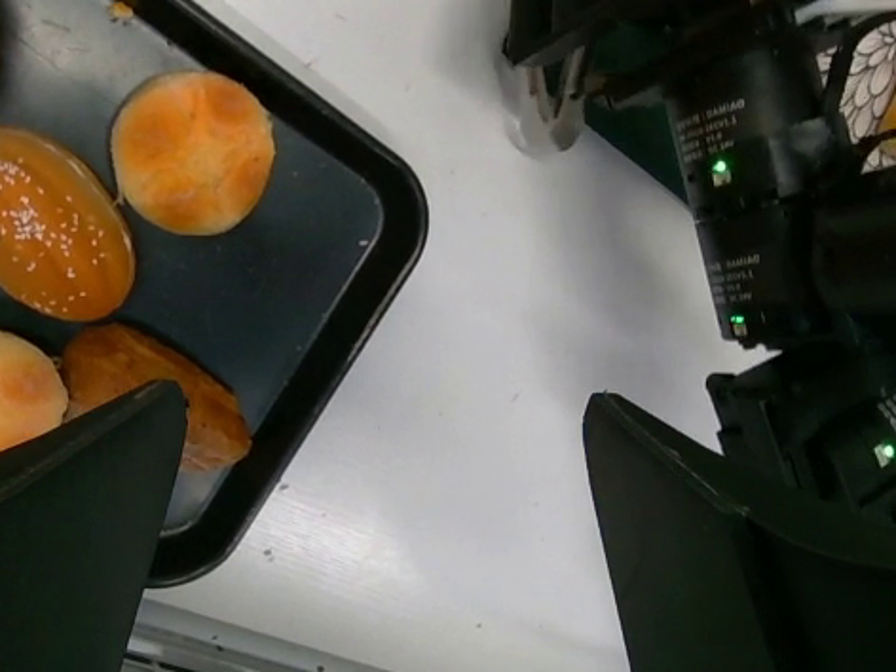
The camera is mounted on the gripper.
On the horizontal axis of the image, the gripper is positioned relative to the dark tray at pixel (x=272, y=302) on the right.
For the crusty orange-brown bun at pixel (x=192, y=145) versus the dark tray at pixel (x=272, y=302) in the camera frame, the vertical direction is up.
From the jaws, the crusty orange-brown bun at pixel (x=192, y=145) is off to the left as seen in the photo.
